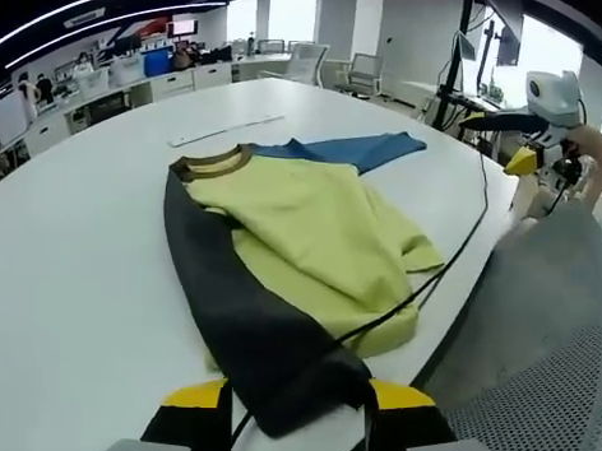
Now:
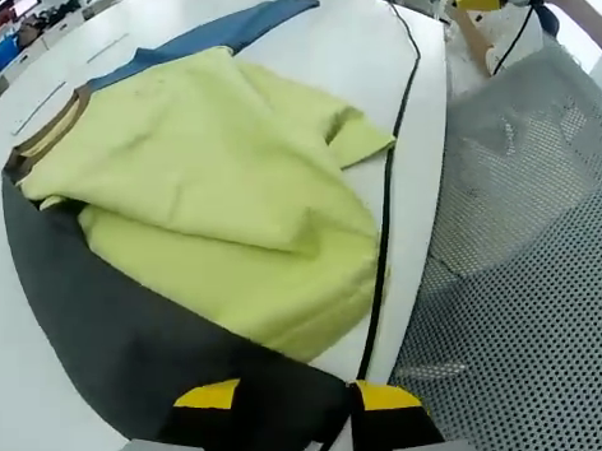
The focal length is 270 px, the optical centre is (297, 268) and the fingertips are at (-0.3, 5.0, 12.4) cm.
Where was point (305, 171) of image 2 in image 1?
[386, 263]
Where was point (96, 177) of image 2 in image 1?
[254, 214]
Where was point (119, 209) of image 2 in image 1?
[266, 240]
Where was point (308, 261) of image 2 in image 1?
[370, 312]
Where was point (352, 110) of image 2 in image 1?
[425, 239]
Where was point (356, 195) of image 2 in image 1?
[410, 285]
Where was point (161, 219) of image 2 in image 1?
[291, 258]
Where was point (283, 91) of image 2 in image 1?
[386, 213]
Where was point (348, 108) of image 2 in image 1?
[423, 237]
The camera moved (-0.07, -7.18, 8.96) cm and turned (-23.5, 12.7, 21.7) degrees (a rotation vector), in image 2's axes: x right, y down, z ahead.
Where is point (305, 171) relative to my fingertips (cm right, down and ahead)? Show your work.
Same point in image 1: (386, 263)
Lens distortion: small
Corrected for the turn = (386, 263) rotated by (23.5, -12.7, -21.7) degrees = (300, 125)
Disparity in y = 125 − 171 = -46 px
Pixels from centre = 125 − 268 = -143 px
Depth = (focal length × move down − pixels from centre × move ahead) / disparity = (270 × (-7.18) − (-143) × 8.96) / (-46) = (-1938.6 − (-1281.28)) / (-46) = -657.32 / (-46) = 14.3 cm
Right of the camera ≈ 0.5 cm
Down from the camera ≈ -5.4 cm
From the fingertips = (right, down, depth) − fingertips = (0.5, -5.4, 14.3) − (-0.3, 5.0, 12.4) = (0.8, -10.4, 1.9) cm
Would the fingertips close on that exact spot? no
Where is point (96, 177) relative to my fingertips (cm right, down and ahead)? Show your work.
Same point in image 1: (254, 214)
Lens distortion: too large to triangulate
Estimated depth ≈ 14.7 cm
Right of the camera ≈ -14.6 cm
Down from the camera ≈ -6.6 cm
From the fingertips = (right, down, depth) − fingertips = (-14.6, -6.6, 14.7) − (-0.3, 5.0, 12.4) = (-14.3, -11.6, 2.3) cm
Would the fingertips close on that exact spot? no
